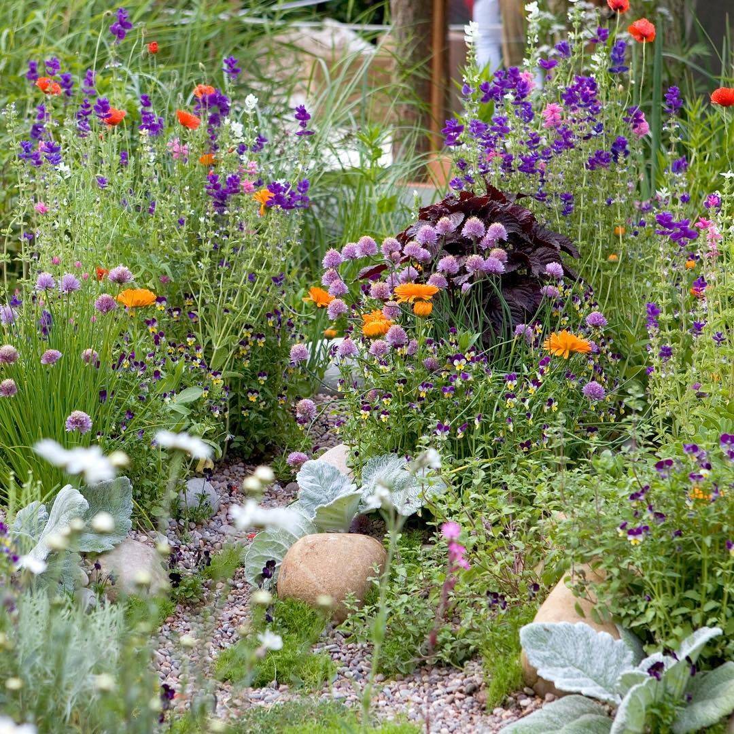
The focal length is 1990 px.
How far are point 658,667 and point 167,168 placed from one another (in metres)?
6.38

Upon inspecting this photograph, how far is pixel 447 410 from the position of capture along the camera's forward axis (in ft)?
23.0

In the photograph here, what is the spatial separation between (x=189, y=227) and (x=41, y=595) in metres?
3.70

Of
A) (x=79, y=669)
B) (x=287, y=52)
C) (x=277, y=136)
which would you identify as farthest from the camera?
(x=287, y=52)

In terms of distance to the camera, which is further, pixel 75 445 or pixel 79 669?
pixel 75 445

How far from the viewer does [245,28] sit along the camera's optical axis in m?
15.7

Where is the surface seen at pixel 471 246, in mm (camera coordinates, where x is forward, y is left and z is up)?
(7816, -410, 474)

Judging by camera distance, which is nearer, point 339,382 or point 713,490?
point 713,490

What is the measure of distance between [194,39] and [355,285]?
4.59 m

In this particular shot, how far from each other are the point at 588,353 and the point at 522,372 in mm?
261

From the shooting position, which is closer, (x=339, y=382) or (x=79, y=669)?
(x=79, y=669)

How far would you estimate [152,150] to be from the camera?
8.95 m

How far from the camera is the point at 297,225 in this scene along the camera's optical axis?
29.0ft

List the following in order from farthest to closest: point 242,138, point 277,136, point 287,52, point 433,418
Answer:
point 287,52 > point 277,136 > point 242,138 > point 433,418

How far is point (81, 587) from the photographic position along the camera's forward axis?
5777 mm

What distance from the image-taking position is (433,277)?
23.7 feet

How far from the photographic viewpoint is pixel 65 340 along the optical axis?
266 inches

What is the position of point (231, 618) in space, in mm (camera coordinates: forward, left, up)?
(6551, 446, -827)

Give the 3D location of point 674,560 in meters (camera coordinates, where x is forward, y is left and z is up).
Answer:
(5.14, -0.80, -0.50)

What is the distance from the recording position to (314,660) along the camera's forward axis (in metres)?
5.78

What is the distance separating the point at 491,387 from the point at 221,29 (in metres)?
7.97

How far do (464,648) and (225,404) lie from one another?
8.41 ft

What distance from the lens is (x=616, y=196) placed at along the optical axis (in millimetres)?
8758
